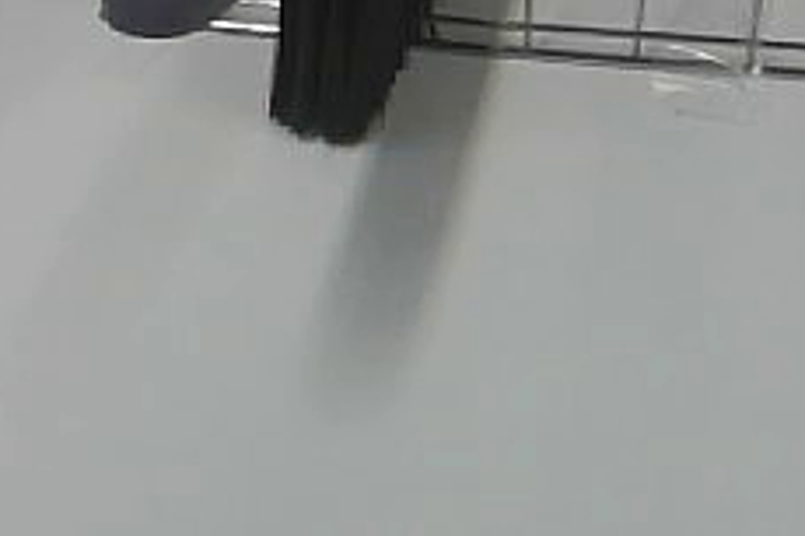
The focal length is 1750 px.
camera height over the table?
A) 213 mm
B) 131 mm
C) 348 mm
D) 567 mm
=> C
